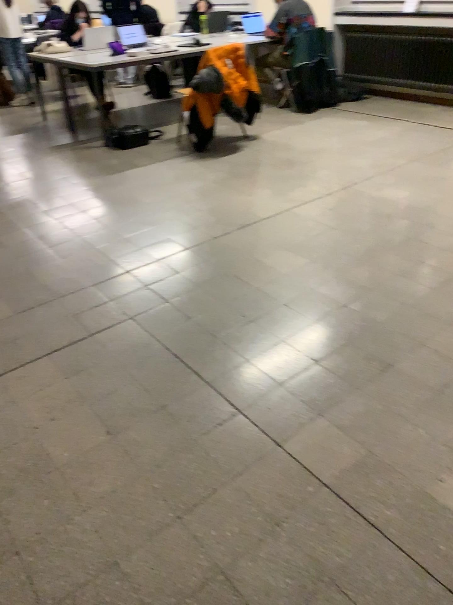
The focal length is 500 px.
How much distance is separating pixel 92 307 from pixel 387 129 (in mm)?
3707

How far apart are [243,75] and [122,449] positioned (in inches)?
144

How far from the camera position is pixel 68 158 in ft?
15.0

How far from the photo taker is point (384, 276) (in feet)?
8.27

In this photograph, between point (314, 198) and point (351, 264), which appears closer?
point (351, 264)

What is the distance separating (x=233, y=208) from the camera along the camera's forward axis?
3381 millimetres

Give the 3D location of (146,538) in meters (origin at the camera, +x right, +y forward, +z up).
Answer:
(-0.22, 1.39, -0.67)

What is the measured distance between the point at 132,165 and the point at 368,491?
3.51 metres

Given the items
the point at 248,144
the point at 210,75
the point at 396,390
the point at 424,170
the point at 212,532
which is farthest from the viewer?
the point at 248,144

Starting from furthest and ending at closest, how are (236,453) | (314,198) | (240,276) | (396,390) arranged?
(314,198)
(240,276)
(396,390)
(236,453)

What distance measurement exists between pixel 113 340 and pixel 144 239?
101cm

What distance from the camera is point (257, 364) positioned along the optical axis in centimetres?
200

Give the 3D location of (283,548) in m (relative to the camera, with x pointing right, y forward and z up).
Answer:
(0.15, 1.35, -0.68)

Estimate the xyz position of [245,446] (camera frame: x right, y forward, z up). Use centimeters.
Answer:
(7, 165, -49)

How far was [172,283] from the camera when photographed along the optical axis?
257cm

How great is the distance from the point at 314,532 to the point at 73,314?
149 centimetres

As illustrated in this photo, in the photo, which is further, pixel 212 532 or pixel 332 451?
pixel 332 451

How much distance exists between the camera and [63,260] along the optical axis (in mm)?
2859

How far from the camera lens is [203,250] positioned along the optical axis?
287cm

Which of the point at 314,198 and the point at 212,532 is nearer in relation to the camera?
the point at 212,532

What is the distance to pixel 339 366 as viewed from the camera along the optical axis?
77.3 inches

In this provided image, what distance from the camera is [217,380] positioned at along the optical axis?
1.93 metres

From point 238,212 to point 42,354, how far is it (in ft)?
5.47
